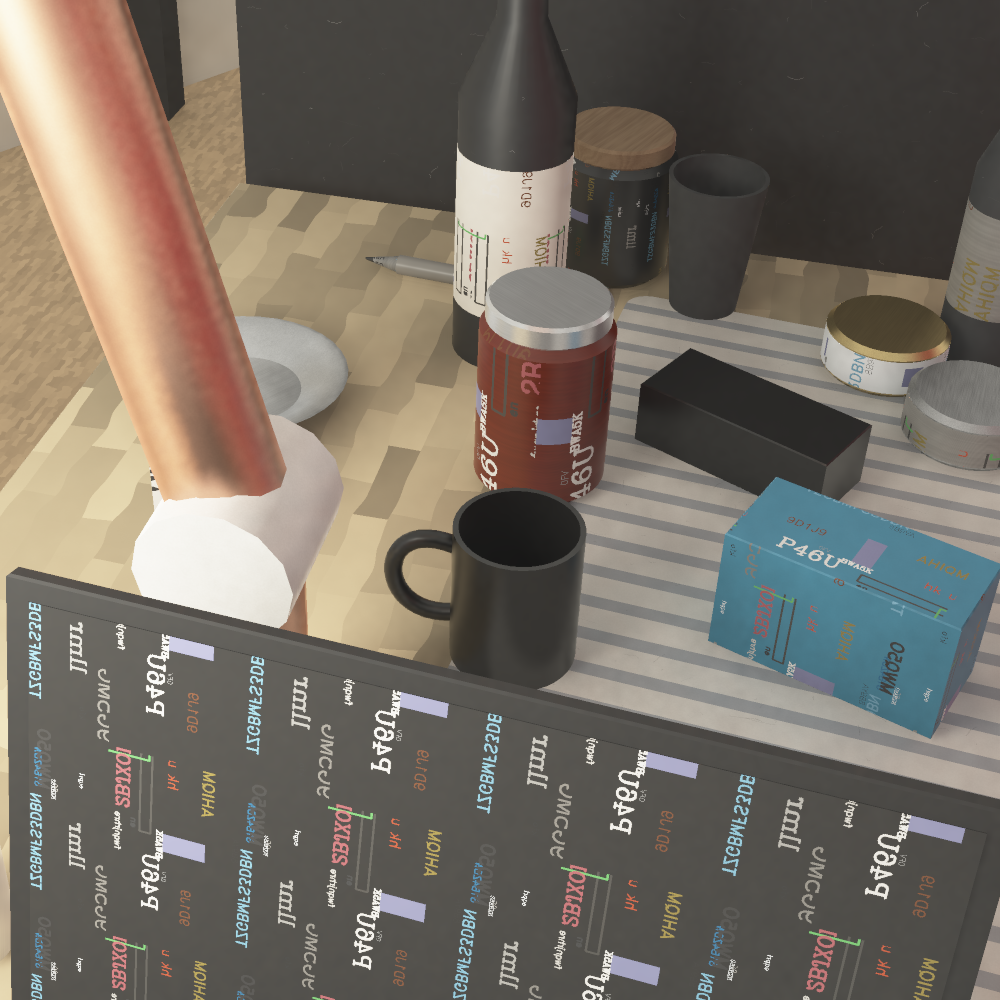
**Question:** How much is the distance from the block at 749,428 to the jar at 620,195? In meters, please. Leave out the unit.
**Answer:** 0.251

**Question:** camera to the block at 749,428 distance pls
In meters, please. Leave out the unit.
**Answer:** 0.991

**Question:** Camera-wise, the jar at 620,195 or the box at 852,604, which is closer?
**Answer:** box

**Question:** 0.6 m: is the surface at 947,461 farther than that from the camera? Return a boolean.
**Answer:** true

